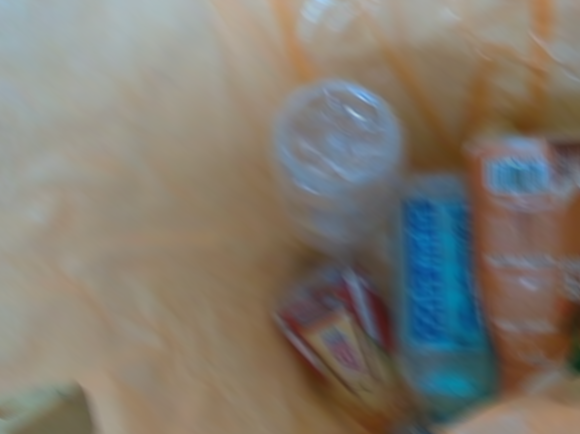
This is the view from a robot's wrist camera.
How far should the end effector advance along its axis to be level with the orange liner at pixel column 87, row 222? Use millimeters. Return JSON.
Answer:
{"estimate_mm": 127}
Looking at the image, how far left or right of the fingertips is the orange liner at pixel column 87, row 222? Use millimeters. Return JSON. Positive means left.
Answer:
{"left_mm": 115}
